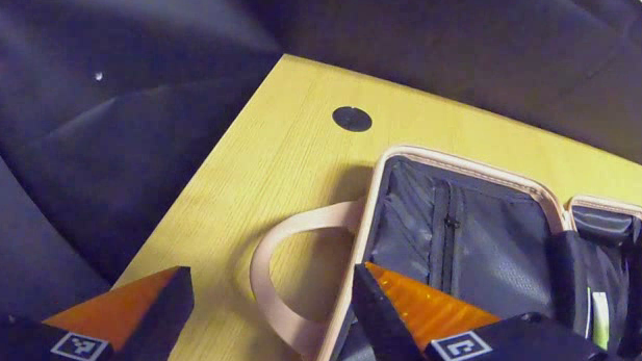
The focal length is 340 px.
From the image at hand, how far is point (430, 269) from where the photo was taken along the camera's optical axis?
25.3cm

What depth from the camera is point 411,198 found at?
0.983ft

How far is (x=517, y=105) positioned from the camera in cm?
48.4

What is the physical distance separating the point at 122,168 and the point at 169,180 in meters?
0.079

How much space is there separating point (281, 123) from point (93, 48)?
278 millimetres

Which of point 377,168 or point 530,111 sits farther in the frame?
point 530,111

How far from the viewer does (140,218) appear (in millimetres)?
479

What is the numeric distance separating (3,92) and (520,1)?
667mm

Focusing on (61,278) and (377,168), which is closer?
(377,168)

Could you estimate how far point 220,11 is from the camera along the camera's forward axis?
397 mm

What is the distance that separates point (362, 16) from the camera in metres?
0.394

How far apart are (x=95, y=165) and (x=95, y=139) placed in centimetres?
4.5

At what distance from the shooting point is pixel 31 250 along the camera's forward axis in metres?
0.355

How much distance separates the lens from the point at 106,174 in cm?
42.1

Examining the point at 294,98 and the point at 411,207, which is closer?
the point at 411,207

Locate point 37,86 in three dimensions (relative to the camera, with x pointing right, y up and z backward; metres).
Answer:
(-0.358, 0.117, -0.293)

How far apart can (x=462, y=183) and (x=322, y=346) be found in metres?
0.226

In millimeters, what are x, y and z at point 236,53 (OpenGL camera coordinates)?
(-128, 220, -464)

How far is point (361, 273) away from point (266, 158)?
24.3cm

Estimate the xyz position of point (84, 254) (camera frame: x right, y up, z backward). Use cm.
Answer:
(-38.8, -16.7, -45.4)

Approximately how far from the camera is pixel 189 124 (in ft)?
1.545
